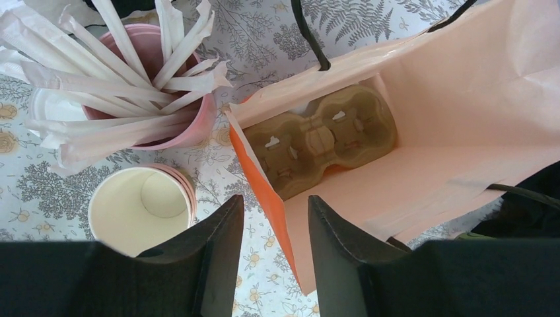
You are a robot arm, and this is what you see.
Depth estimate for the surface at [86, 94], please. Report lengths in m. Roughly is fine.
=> 0.21 m
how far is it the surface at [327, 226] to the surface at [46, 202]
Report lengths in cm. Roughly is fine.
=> 43 cm
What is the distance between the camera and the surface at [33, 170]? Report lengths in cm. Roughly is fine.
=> 37 cm
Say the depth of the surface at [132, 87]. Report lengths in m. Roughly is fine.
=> 0.24 m
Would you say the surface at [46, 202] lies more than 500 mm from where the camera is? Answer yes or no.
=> no
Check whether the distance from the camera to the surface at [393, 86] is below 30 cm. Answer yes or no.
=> no
